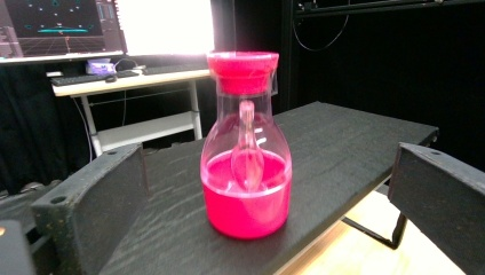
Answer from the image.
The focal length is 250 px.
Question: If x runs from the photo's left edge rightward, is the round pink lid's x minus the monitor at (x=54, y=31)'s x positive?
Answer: Yes

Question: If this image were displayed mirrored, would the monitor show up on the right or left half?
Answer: Right

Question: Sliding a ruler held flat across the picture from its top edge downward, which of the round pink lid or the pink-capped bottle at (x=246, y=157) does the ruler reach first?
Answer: The round pink lid

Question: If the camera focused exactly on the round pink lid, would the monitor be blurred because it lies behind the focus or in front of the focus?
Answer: Behind the focus

